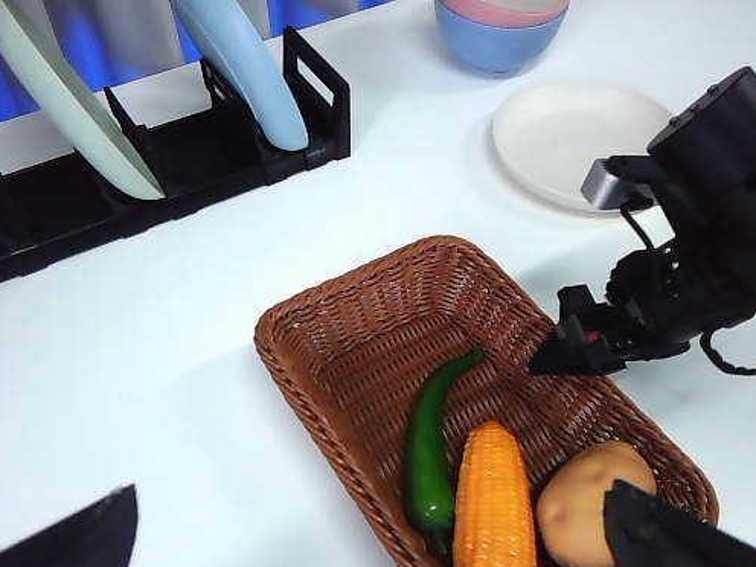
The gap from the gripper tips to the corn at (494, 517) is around 12.1 inches.
